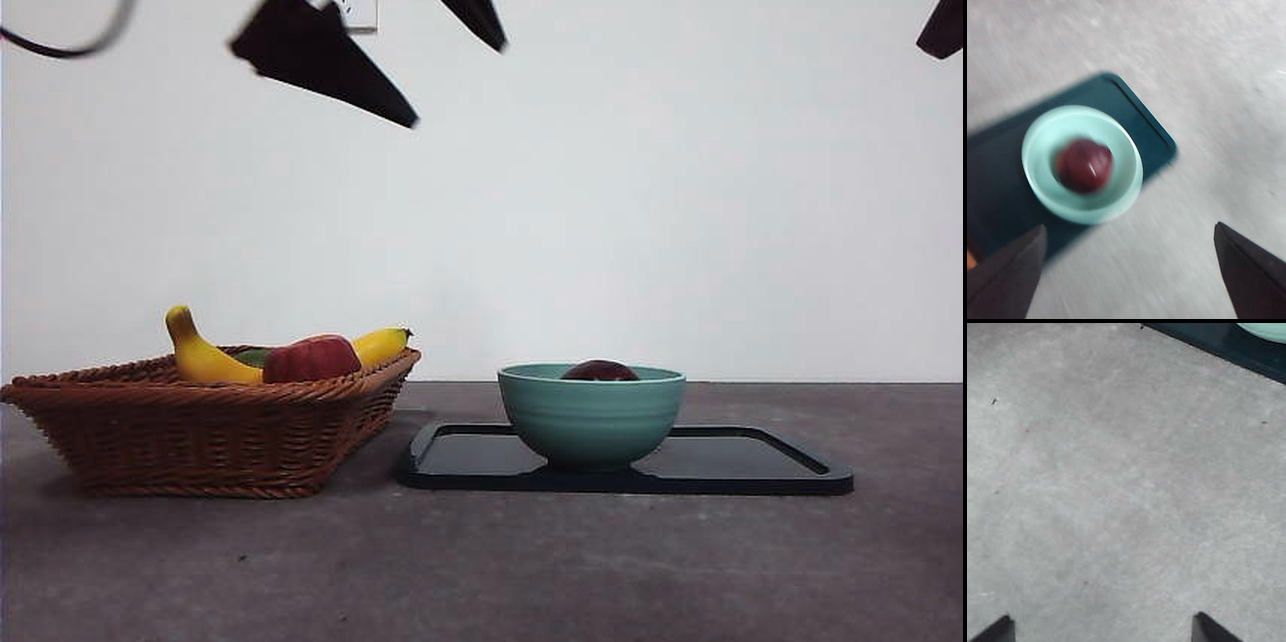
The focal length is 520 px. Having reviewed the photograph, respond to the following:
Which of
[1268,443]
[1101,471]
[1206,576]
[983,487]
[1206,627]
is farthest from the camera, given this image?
[983,487]

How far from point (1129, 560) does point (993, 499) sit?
0.362 feet

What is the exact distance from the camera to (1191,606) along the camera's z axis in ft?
0.943

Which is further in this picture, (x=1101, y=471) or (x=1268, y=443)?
(x=1101, y=471)

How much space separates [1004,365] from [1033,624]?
20.3cm

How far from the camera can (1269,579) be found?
0.926ft

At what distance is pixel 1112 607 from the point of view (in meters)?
0.300

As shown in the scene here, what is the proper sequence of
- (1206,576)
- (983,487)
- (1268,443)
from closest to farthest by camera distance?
(1206,576) → (1268,443) → (983,487)

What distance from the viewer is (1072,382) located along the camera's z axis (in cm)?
37.9

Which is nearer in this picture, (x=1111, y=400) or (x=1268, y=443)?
(x=1268, y=443)

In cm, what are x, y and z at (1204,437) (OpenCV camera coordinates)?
(4.8, -2.8, 32.9)

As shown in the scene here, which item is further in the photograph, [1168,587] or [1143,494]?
[1143,494]

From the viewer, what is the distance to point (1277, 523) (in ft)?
0.963

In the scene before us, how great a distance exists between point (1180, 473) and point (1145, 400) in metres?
0.061

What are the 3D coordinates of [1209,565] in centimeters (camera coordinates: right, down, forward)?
(4.6, 4.7, 29.4)

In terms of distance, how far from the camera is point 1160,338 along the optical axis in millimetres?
372

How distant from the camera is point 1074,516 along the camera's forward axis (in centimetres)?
33.2

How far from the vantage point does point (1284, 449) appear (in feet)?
1.020

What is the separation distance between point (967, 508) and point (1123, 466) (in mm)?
114

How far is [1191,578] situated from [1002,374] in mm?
218

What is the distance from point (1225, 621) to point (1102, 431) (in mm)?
148

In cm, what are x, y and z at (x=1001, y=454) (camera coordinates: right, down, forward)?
(-8.9, -2.0, 37.0)

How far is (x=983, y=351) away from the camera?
1.375 ft
